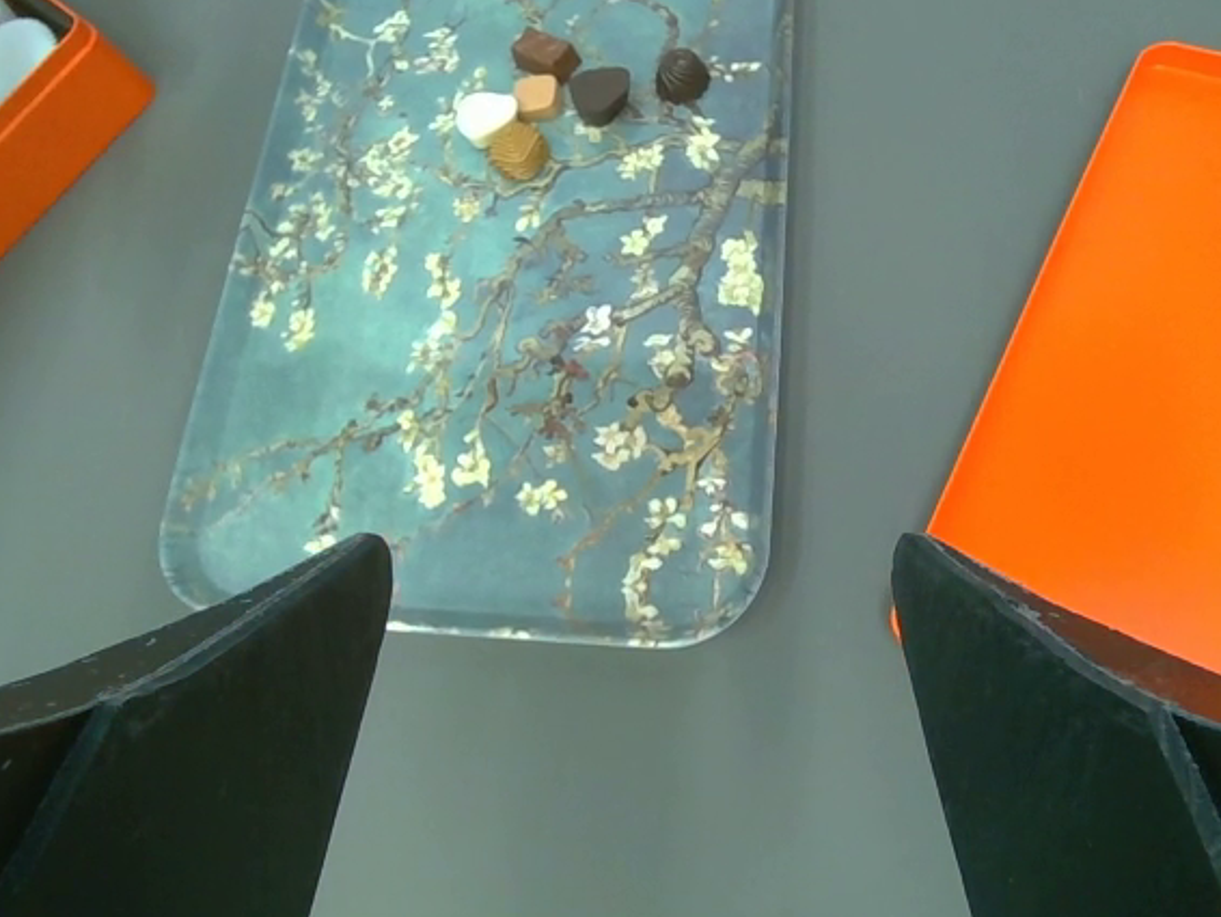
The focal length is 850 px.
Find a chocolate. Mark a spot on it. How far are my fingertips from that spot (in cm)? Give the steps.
Where the fingertips would meet: pixel (638, 551), depth ≈ 14.9 cm
Chocolate: pixel (682, 74), depth ≈ 45.4 cm
Ahead = object depth − fingertip depth = 45.4 − 14.9 = 30.5 cm
Right of the fingertips ≈ 1.6 cm
Down from the fingertips ≈ -21.6 cm
Total distance = √(ahead² + right² + down²) = √(30.5² + 1.6² + (-21.6)²) = 37.4 cm
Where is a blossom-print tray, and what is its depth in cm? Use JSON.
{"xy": [495, 374], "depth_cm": 42.9}
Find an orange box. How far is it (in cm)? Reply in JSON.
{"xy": [29, 149], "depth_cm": 51.4}
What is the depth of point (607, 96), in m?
0.454
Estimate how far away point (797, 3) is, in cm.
47.2
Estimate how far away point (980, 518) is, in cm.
36.2
